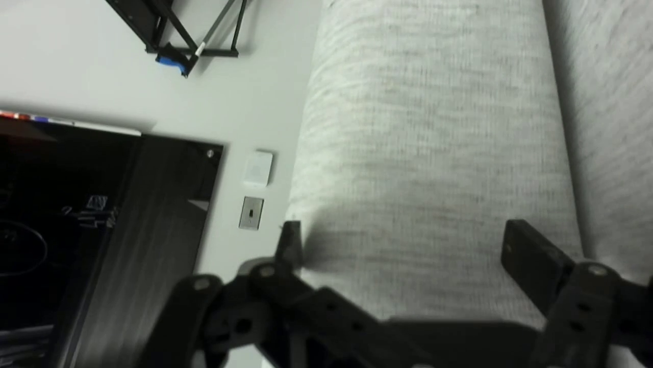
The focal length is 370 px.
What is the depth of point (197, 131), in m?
1.415
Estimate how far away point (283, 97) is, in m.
1.458
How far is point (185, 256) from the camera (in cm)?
129.8
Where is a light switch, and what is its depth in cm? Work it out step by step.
Location: (252, 203)
Edges: (248, 229), (254, 197)
Span in the image = √((254 − 248)² + (229 − 197)²) = 33 px
True span ≈ 11.5 cm
Distance from the camera = focal length × true span / span in the image = 370 × 11.5 / 33 = 128.9 cm
